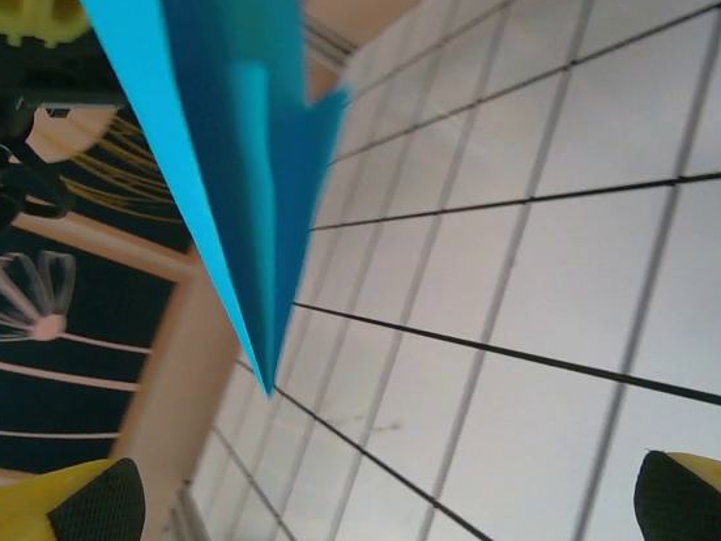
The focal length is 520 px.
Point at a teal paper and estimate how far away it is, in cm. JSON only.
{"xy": [203, 50], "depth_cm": 13.0}
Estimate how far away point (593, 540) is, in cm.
22.4
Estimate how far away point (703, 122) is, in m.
0.25
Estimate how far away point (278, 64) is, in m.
0.15
